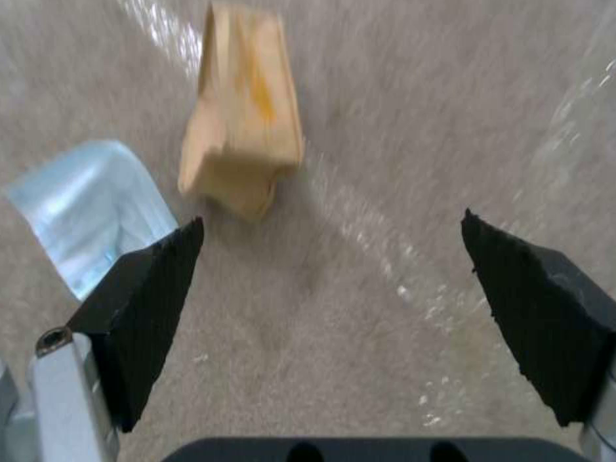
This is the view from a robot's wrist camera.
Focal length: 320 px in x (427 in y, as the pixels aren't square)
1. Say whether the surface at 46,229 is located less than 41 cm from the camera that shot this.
Yes
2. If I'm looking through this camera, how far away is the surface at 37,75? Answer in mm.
The camera is 374 mm from the surface at 37,75.
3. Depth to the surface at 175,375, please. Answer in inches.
It's roughly 11.5 in from the lens.
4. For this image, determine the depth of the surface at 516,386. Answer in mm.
Close to 305 mm.
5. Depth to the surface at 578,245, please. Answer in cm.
Depth: 35.2 cm.
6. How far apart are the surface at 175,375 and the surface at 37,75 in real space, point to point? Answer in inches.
Straight line: 12.5 in.
